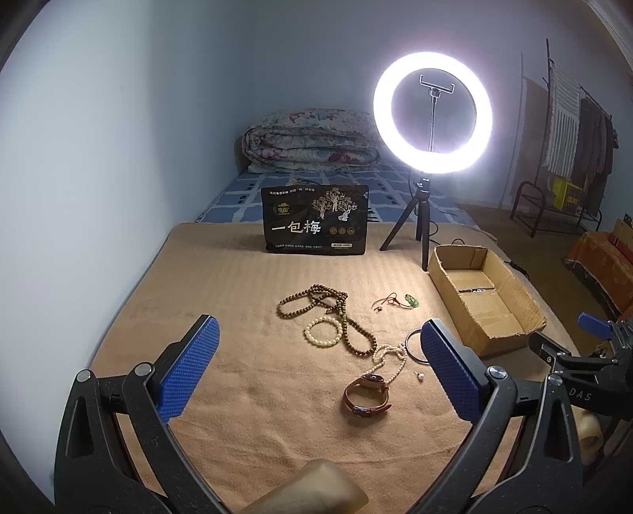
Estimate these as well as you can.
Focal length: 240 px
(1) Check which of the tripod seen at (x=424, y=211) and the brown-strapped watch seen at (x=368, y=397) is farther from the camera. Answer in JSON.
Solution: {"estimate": "tripod"}
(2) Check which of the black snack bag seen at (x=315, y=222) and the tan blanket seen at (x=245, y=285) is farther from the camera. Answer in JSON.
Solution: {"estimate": "black snack bag"}
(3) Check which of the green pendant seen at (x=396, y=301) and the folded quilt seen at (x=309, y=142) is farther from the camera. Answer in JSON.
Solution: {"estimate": "folded quilt"}
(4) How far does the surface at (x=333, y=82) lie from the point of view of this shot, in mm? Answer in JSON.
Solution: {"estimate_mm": 1342}
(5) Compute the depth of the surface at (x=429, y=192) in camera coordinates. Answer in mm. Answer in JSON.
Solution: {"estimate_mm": 492}
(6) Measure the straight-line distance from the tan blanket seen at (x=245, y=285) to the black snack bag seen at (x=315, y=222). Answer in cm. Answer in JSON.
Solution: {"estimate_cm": 20.7}
